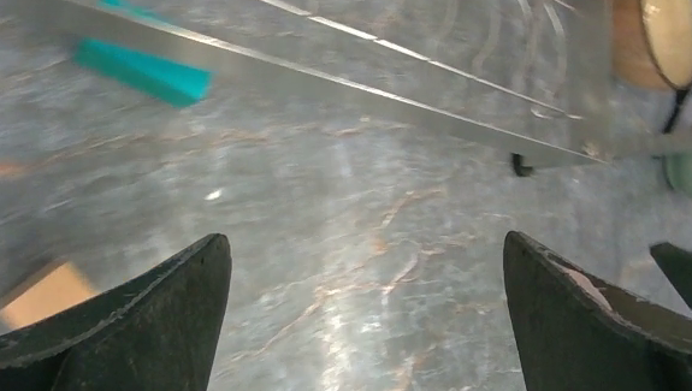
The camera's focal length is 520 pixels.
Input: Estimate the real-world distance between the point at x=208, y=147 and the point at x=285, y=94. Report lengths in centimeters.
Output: 5.3 cm
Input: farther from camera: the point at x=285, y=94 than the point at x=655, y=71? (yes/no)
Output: no
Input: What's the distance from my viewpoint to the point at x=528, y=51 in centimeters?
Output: 41.9 cm
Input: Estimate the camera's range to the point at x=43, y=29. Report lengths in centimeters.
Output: 21.4 cm
